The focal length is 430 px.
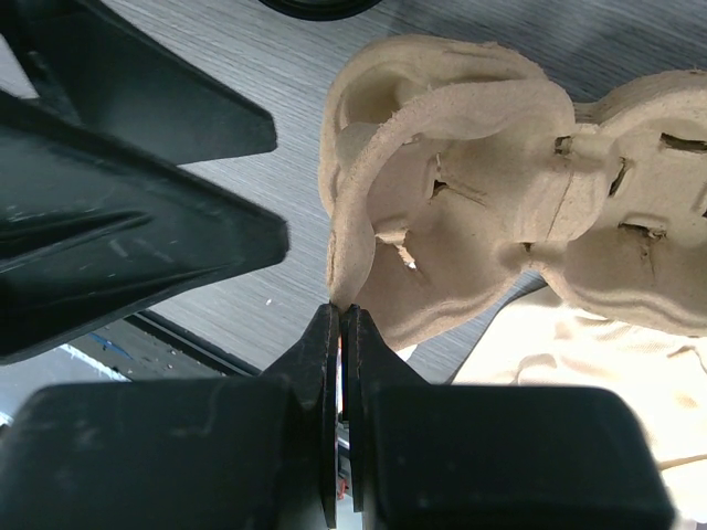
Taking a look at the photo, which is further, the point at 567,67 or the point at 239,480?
the point at 567,67

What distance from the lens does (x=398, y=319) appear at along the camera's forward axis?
15.6 cm

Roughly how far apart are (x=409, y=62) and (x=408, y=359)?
0.244 metres

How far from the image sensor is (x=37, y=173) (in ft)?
0.278

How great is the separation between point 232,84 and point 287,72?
0.042 m

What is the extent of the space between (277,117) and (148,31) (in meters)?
0.100

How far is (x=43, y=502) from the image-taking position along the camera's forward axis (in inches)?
1.15

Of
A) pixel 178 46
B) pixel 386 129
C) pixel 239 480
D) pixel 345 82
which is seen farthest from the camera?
pixel 178 46

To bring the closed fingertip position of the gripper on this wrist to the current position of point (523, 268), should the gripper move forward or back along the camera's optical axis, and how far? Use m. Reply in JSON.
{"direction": "forward", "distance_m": 0.030}

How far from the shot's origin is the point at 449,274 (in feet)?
0.570

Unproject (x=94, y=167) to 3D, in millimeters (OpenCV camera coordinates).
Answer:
(-53, -20, 88)

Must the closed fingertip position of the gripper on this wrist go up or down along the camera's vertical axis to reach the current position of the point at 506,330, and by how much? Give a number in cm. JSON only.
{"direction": "down", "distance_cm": 2.8}

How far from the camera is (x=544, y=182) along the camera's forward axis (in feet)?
0.515

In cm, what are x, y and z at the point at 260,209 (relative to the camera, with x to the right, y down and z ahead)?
(-2.4, -1.4, 11.0)

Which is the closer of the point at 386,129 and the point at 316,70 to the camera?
the point at 386,129

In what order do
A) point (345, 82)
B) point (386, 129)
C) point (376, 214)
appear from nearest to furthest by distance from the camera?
point (386, 129) → point (376, 214) → point (345, 82)

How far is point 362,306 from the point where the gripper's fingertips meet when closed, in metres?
0.007

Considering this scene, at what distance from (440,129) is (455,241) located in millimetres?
55

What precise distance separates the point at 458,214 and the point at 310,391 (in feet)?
0.402

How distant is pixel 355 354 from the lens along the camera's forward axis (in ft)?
0.321

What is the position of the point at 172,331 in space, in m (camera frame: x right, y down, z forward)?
(-0.196, 0.072, 0.464)

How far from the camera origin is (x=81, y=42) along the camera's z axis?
0.138 meters

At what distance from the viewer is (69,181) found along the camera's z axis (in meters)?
0.088

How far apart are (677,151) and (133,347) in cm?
52.6

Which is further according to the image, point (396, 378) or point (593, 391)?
point (396, 378)

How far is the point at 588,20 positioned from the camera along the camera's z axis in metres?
0.198

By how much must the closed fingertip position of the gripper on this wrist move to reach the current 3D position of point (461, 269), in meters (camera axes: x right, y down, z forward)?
(0.046, -0.016, 0.025)
